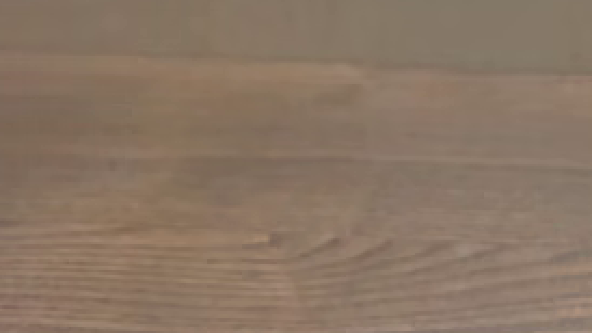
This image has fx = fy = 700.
**Report the depth value at the surface at x=543, y=156.
a) 472 mm
b) 760 mm**
a) 472 mm

**I'd like the distance from the camera to the surface at x=106, y=193.
a) 462 mm
b) 2011 mm
c) 4198 mm
d) 964 mm**
a) 462 mm

**Give me the depth of the surface at x=3, y=37.
a) 681 mm
b) 438 mm**
a) 681 mm

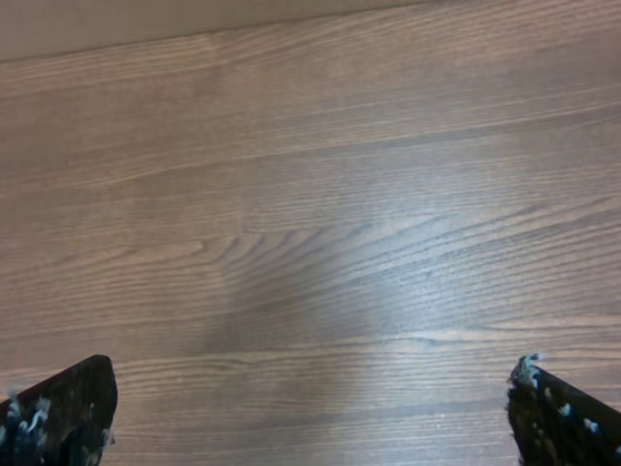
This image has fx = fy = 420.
**Report the depth value at the surface at x=327, y=431.
a) 733 mm
b) 144 mm
c) 248 mm
d) 426 mm**
d) 426 mm

**I'd like the distance from the camera to the surface at x=111, y=66.
a) 517 mm
b) 343 mm**
a) 517 mm

**Give me the depth of the surface at x=426, y=295.
a) 756 mm
b) 439 mm
c) 255 mm**
b) 439 mm

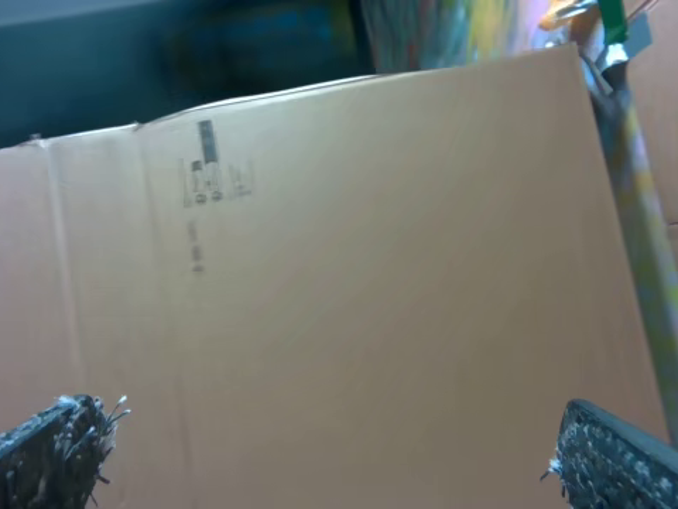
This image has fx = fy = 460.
**Report the depth value at the surface at x=150, y=194.
a) 1285 mm
b) 667 mm**
b) 667 mm

**I'd like the distance from the camera to the surface at x=352, y=314.
a) 656 mm
b) 1113 mm**
a) 656 mm

**Give me the depth of the surface at x=338, y=235.
a) 1136 mm
b) 391 mm
c) 666 mm**
c) 666 mm

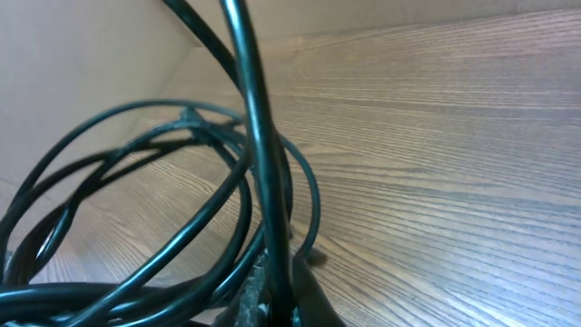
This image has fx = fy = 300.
**Report the depth value at the surface at x=415, y=211.
a) 335 mm
b) 1075 mm
c) 600 mm**
a) 335 mm

**I'd like the distance from the camera to the surface at x=453, y=79.
a) 397 mm
b) 773 mm
c) 1506 mm
d) 2934 mm**
a) 397 mm

**Give me the depth of the surface at x=192, y=195.
a) 564 mm
b) 318 mm
c) 1000 mm**
a) 564 mm

